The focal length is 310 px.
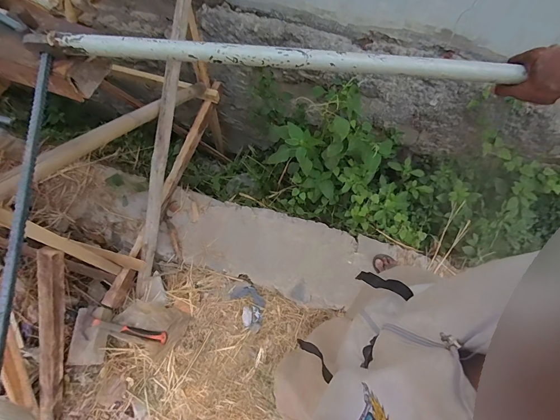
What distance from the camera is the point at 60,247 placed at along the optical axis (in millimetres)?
1032

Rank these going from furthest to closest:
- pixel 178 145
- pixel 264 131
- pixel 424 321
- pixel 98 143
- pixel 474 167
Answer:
pixel 178 145, pixel 264 131, pixel 474 167, pixel 98 143, pixel 424 321

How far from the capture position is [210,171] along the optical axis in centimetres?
237.3

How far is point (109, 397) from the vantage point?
1275 millimetres

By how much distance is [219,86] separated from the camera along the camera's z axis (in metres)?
1.777

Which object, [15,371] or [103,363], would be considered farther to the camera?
[103,363]

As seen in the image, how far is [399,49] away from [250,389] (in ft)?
5.299

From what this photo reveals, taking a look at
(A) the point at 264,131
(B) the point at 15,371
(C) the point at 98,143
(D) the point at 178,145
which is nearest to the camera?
(C) the point at 98,143

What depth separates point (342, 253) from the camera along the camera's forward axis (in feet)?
4.785

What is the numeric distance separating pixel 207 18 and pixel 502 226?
1.791 m

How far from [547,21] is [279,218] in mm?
1284

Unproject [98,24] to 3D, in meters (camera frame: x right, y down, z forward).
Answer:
(-0.954, -0.977, 1.640)

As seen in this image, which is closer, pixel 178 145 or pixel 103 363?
pixel 103 363

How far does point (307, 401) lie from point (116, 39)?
0.747 metres

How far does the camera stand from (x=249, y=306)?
1401mm

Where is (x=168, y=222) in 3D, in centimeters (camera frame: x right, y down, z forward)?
(-53.3, 5.7, 149.1)

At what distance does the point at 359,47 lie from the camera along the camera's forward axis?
146.3 cm

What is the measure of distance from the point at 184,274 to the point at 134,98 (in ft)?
4.385

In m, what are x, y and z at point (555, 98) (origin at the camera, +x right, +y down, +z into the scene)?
(0.410, -0.166, 0.465)

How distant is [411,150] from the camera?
1773mm

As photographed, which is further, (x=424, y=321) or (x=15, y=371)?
(x=15, y=371)

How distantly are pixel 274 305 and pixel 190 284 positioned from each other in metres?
0.396

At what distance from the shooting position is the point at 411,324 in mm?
325
